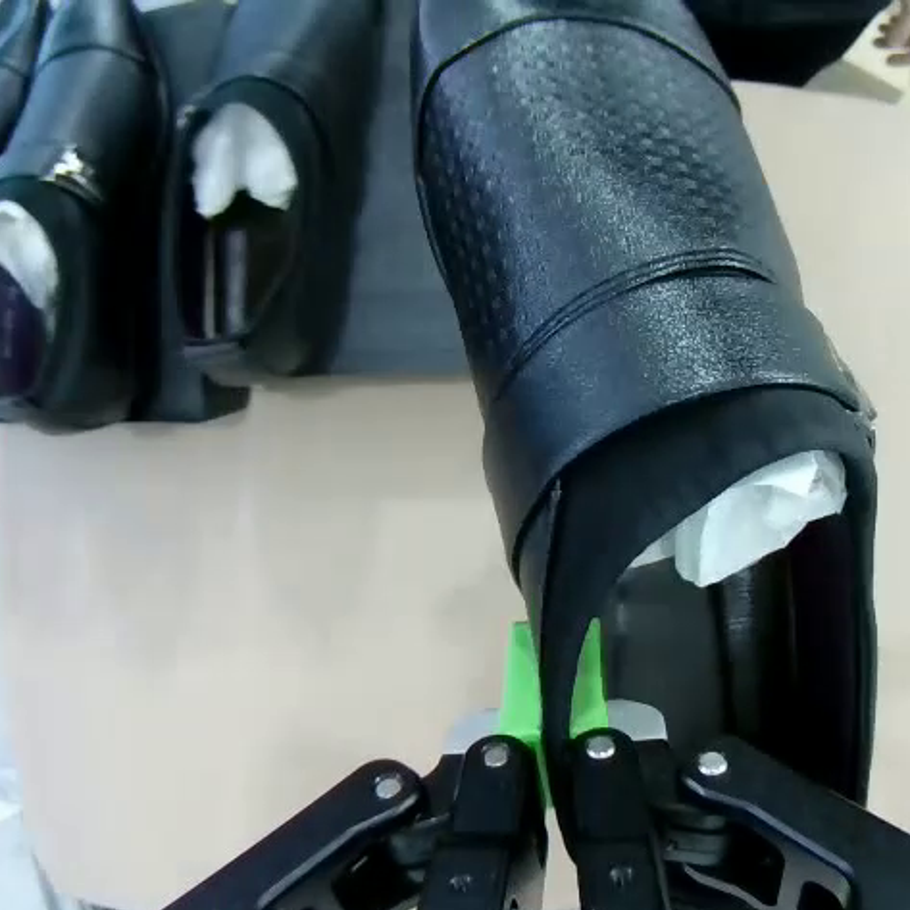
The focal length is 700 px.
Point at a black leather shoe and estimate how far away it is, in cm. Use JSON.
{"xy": [651, 360], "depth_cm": 10.3}
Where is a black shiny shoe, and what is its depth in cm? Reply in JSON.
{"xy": [70, 187], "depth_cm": 25.1}
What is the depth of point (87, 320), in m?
0.27
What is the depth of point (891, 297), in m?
0.42
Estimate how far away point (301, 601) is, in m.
0.41
